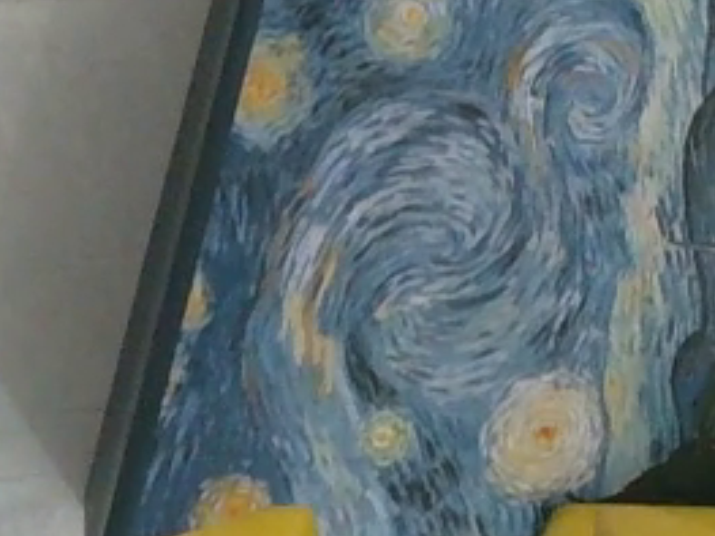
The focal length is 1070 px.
**Tell me how far into the scene pixel column 305, row 191 sits, measured from the camera. (in cm)**
17.4

**How far is pixel column 42, row 488 from pixel column 471, row 469? (in cm)**
10.4

**Distance from pixel column 368, row 401 to pixel column 305, row 191? (in cm)**
3.7

**Say the depth of pixel column 626, row 436. (in cm)**
19.7

**Determine the additional camera distance of pixel column 197, row 61 over pixel column 205, row 338. (in cm)**
6.6

**For this image, determine the depth of pixel column 471, row 469. (in cm)**
19.0

**Compute the depth of pixel column 368, row 401 in camera coordinates. (in cm)**
18.3

